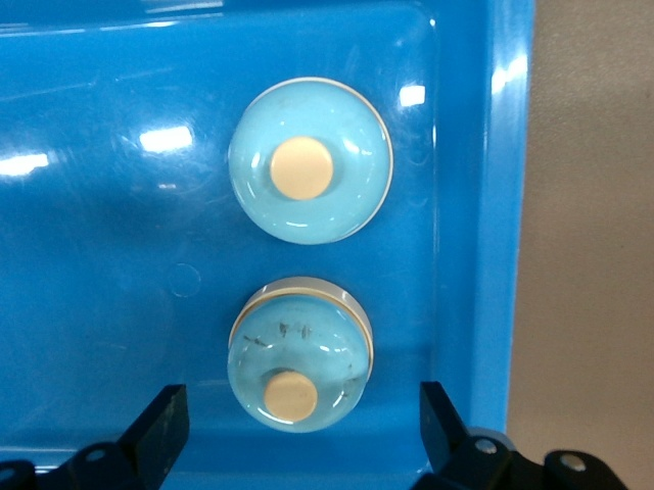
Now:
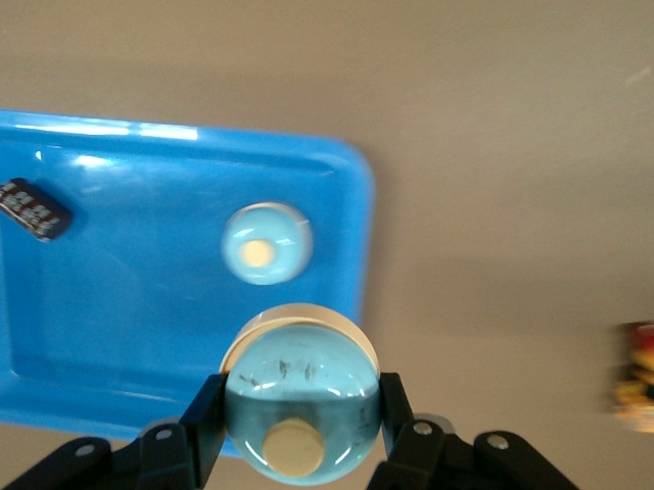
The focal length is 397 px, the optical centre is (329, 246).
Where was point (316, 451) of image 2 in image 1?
moved
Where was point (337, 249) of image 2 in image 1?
[456, 150]
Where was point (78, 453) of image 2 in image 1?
on the gripper
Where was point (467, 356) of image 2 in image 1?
out of view
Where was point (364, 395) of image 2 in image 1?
moved
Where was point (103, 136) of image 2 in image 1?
out of view
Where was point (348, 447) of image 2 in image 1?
moved
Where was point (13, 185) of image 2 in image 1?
out of view
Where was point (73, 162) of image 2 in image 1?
out of view
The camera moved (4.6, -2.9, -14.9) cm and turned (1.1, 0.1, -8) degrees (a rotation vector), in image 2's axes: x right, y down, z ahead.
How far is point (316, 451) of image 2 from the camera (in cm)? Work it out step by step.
Same point in image 1: it moved, so can't triangulate
Depth by eye ≈ 11.9 cm
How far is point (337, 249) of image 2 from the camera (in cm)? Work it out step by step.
Same point in image 1: (456, 150)
Lens distortion: small
Corrected for the turn = (456, 150) rotated by (-1.1, -0.1, 8) degrees = (466, 176)
Shift in x = 466 − 337 = 129 px
Pixels from centre = 466 − 329 = 137 px
Depth = (focal length × move right − pixels from centre × move ahead) / shift = (397 × 4.6 − 137 × (-14.9)) / 129 = (1826.2 − (-2041.3)) / 129 = 3867.5 / 129 = 30.0 cm
